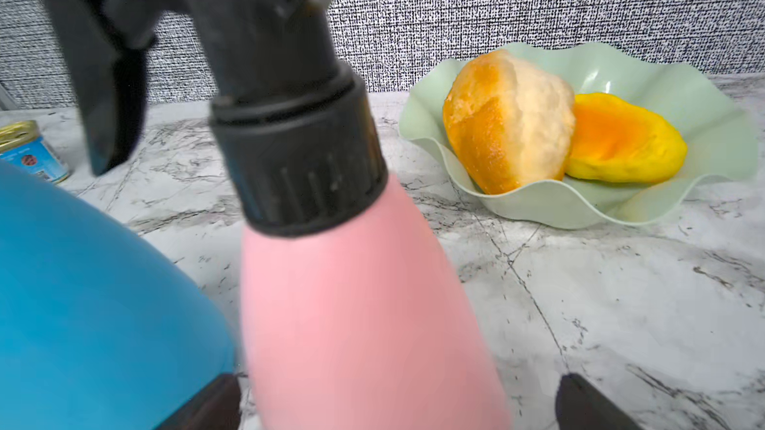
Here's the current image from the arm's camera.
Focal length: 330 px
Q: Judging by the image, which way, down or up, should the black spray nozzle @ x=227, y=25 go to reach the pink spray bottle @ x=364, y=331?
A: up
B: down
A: B: down
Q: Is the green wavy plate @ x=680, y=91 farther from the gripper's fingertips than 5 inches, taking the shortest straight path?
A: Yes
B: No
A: A: Yes
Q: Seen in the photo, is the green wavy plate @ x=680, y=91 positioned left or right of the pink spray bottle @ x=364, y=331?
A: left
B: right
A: B: right
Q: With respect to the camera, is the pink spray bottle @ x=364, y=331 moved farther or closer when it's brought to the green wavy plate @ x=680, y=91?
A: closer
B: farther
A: B: farther
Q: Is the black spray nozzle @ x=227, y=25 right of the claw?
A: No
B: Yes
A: A: No
